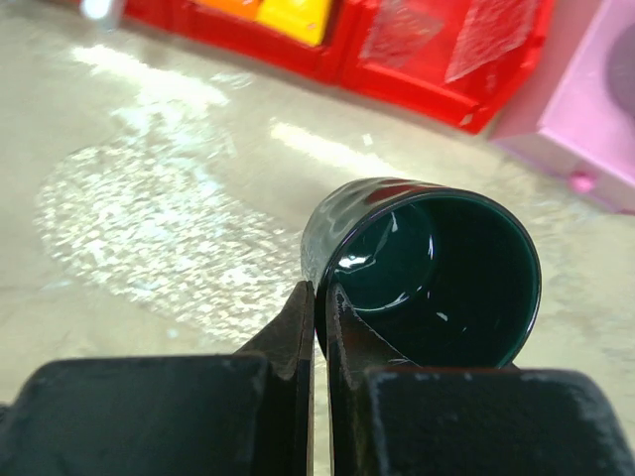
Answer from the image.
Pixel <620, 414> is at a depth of 39.6 centimetres.
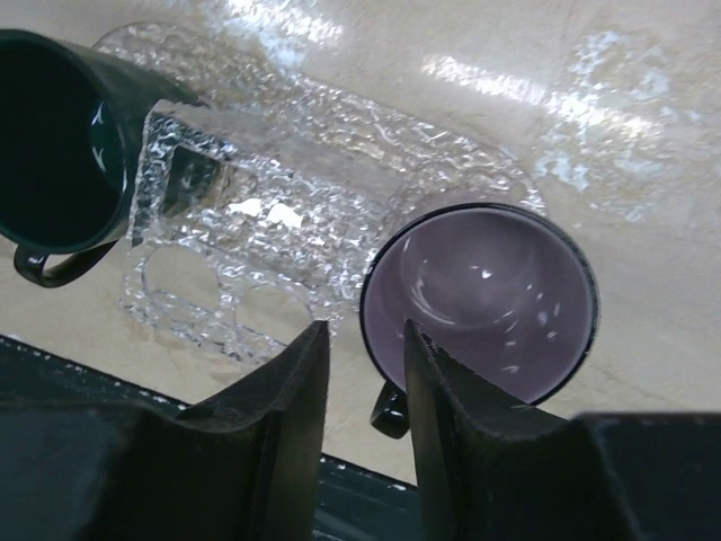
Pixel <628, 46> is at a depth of 21.0 centimetres.
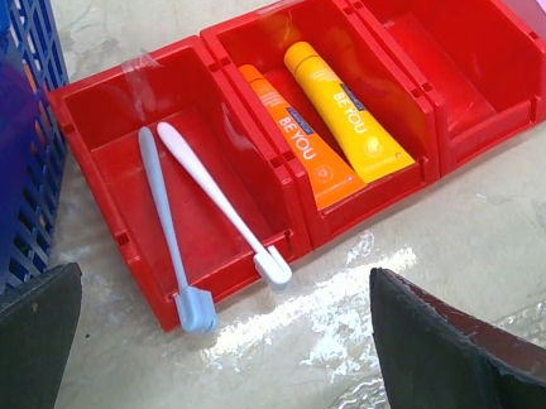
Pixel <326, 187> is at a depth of 36.4 centimetres.
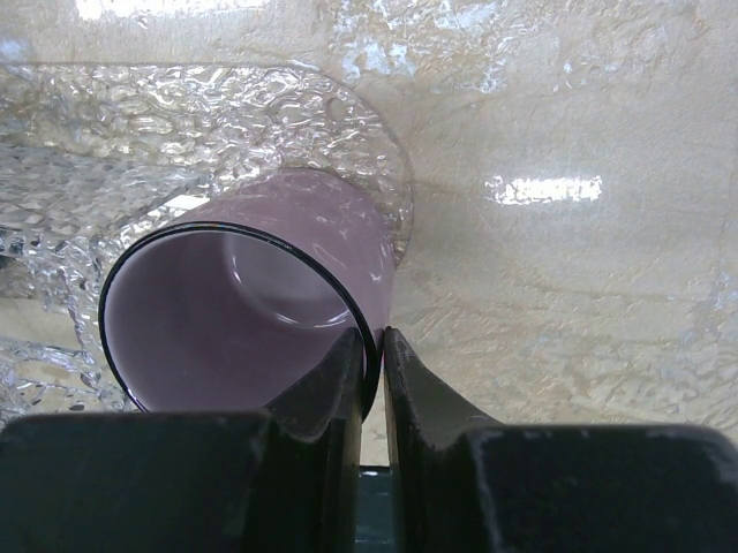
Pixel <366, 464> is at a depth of 28.1 centimetres.
